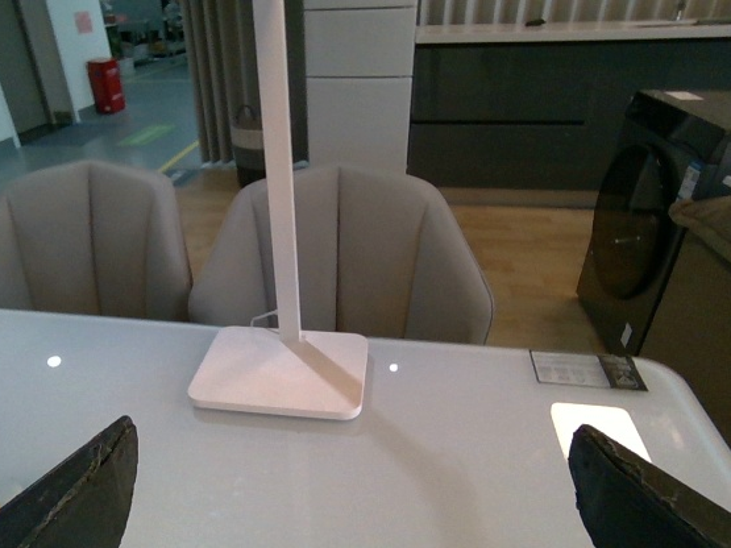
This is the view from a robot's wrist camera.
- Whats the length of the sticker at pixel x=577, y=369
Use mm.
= 133
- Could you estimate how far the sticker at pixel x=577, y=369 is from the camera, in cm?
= 70.8
